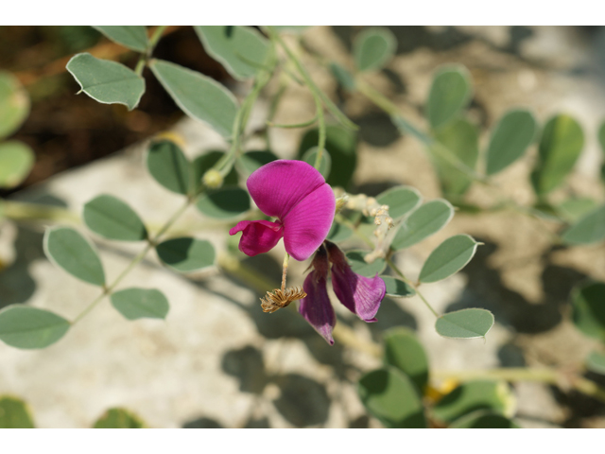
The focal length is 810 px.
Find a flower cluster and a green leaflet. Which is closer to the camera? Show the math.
Flower cluster: at (304, 239), depth ≈ 14.4 cm
Green leaflet: at (198, 96), depth ≈ 17.2 cm
Depths: 14.4 < 17.2
Answer: flower cluster
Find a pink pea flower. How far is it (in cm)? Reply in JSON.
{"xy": [288, 208], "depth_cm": 14.8}
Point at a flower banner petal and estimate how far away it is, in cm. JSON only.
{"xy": [283, 185], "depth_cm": 14.5}
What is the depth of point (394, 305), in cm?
24.5
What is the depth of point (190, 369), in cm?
23.2
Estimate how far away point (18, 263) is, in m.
0.244
